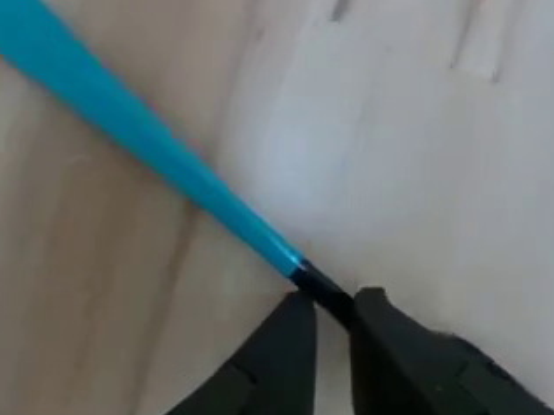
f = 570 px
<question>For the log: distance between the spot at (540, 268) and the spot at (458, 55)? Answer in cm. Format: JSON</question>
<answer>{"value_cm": 4.0}</answer>
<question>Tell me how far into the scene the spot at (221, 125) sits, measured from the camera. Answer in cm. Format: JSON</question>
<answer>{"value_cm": 8.6}</answer>
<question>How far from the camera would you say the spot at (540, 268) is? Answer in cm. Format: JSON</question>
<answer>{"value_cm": 10.0}</answer>
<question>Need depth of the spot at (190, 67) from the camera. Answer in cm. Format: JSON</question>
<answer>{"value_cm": 8.4}</answer>
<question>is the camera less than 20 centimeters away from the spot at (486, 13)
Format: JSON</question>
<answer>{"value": true}</answer>
